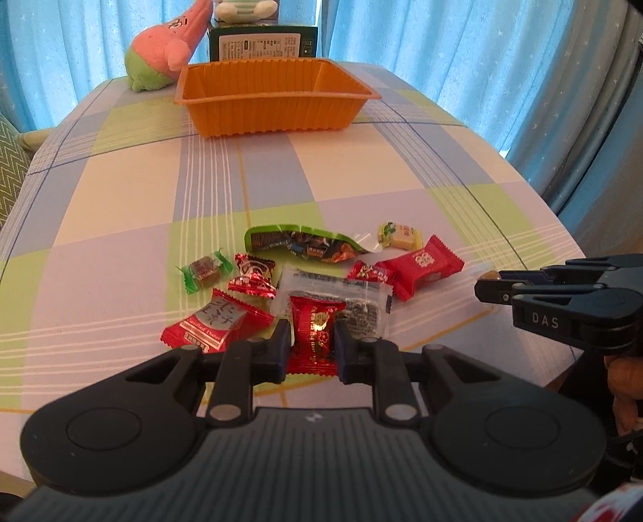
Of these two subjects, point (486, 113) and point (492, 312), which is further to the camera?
point (486, 113)

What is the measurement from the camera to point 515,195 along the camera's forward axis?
0.380m

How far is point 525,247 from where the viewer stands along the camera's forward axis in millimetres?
308

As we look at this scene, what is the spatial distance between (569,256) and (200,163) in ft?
1.675

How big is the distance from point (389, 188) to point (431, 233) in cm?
7.7

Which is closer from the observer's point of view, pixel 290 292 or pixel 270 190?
pixel 290 292

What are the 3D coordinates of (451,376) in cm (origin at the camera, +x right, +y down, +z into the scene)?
(3.8, 3.4, 7.2)

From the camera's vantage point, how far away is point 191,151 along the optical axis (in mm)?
347

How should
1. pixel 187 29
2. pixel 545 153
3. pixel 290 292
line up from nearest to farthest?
pixel 290 292
pixel 187 29
pixel 545 153

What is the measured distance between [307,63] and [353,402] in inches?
20.82

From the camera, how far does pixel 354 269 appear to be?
9.83 inches

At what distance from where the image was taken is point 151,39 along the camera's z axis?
41.3 cm

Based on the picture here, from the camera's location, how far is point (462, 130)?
0.498 metres

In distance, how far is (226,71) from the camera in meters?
0.432

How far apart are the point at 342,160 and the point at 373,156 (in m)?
0.049

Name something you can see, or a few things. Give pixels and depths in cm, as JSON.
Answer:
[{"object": "orange tray", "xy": [273, 100], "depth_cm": 32.8}, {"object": "red candy", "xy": [316, 333], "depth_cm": 13.8}, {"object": "green box", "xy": [263, 43], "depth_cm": 44.5}, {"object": "red packet", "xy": [214, 324], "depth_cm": 17.3}]

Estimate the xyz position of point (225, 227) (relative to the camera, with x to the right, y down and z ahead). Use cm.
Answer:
(-8.3, -2.5, 27.3)

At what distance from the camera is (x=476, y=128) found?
2.960 feet
